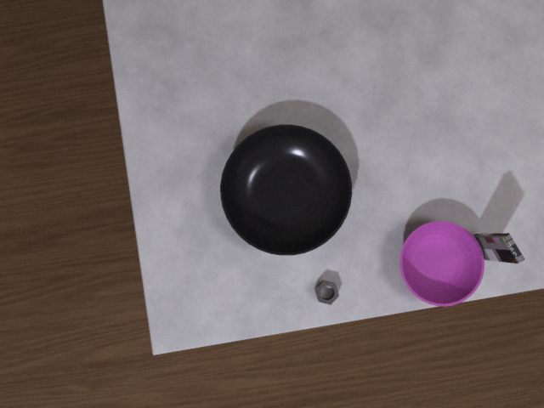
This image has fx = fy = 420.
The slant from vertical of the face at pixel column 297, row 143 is 48°.
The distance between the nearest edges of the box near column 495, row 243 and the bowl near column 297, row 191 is 6.2 inches.
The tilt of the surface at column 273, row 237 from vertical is 50°.
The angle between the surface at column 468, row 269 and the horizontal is 50°.
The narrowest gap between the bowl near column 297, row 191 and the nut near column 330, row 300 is 1.8 inches.
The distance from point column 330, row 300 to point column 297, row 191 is 5.4 inches.
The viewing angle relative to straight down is 4°.
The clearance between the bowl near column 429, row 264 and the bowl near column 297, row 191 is 3.0 inches.
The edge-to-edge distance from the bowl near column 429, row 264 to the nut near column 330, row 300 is 3.0 inches.
